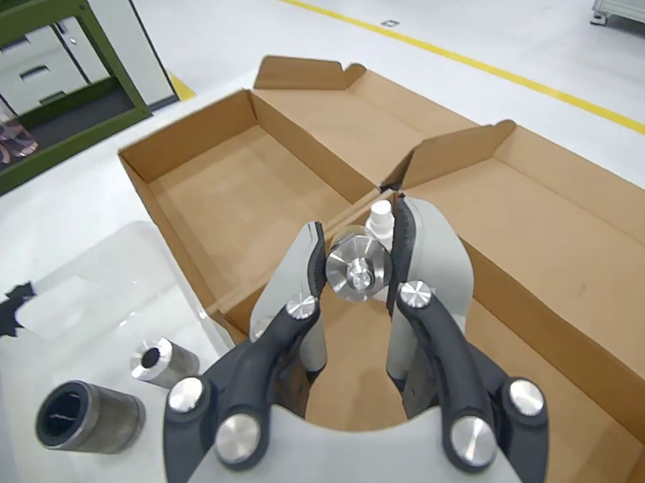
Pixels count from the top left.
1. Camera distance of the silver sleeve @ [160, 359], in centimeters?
Approximately 27.3 cm.
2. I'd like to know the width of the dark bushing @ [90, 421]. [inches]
Close to 2.2 in.
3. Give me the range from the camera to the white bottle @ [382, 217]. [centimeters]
Depth: 23.5 cm.
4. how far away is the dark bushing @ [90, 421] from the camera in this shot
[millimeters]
Close to 233 mm.
